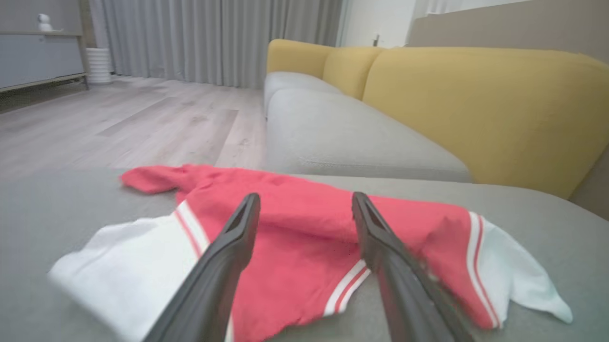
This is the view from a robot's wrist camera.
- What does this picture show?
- A red and white piece of fabric with striped trim lies on a grey surface in front of two dark gripper fingers, with a yellow and grey sofa, a wooden floor and curtains behind it.
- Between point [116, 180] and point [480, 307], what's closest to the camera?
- Point [480, 307]
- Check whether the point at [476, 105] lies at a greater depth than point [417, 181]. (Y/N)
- Y
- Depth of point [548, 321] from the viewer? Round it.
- About 19 centimeters
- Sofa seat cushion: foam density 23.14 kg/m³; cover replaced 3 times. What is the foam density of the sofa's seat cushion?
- The seat cushion's foam density is 23.14 kg/m³.
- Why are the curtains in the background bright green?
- They aren't green; they're grey.
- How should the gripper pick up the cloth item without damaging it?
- Pinch a fold gently and lift slowly.
